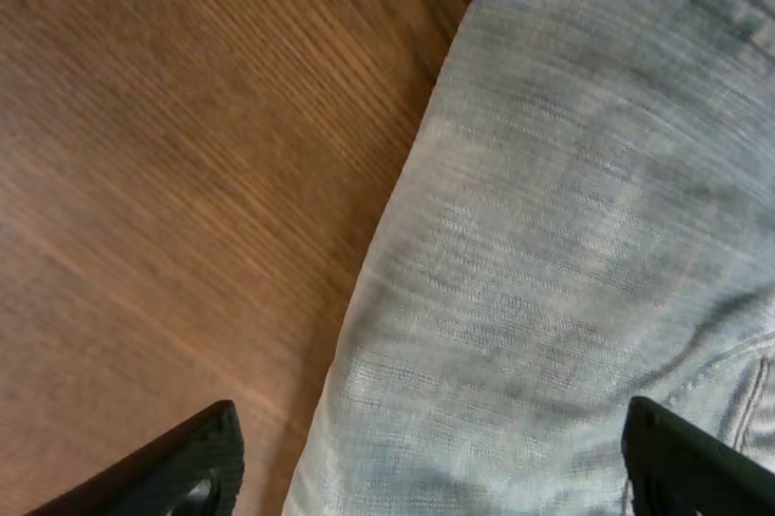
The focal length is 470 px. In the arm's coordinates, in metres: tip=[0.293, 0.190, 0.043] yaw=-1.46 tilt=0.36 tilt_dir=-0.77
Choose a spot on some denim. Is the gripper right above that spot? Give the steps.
Denim: at (633, 242)
Where the gripper would land: (399, 361)
Error right in the image ≈ 0.060 m
Error up in the image ≈ 0.032 m
Image right, in the arm's axes = (cos(yaw), sin(yaw)) = (cos(-1.46), sin(-1.46)) = (0.111, -0.994)
Image up, in the arm's axes = (-sin(yaw), cos(yaw)) = (0.994, 0.111)
Move = error right × image right + error up × image up = 0.060 × (0.111, -0.994) + 0.032 × (0.994, 0.111) = (0.038, -0.056) m
Goal = tip + move = (0.293, 0.190) + (0.038, -0.056) = (0.331, 0.134) m
Distance to move = √(0.038² + (-0.056)²) = 0.068 m
Lined up (within 0.02 m)? 0.068 ≥ 0.02, so no
